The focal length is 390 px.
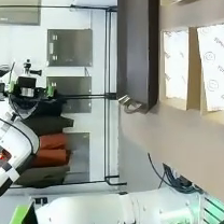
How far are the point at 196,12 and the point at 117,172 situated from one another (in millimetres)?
3938

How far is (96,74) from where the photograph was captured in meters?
4.35

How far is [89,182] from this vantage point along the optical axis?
443.3 centimetres

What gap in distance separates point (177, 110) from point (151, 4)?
0.25m

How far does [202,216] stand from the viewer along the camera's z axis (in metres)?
0.95

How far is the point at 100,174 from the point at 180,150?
12.332 feet

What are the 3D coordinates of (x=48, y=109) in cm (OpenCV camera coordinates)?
(-67.2, -2.7, 413.5)

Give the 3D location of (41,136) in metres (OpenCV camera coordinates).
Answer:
(-0.751, 0.258, 4.115)

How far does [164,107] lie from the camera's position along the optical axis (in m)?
0.84

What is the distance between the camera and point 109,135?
4453 mm

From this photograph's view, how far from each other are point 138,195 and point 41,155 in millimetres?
3196

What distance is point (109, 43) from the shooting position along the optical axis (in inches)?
172.00

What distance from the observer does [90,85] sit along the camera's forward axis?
4.35 meters

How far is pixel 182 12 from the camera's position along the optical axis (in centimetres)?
73.0

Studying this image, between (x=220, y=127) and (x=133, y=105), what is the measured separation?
0.44m

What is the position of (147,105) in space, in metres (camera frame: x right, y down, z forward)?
(0.082, -0.016, 0.917)

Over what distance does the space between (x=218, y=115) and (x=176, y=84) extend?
0.19 m

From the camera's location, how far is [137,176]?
12.492 feet
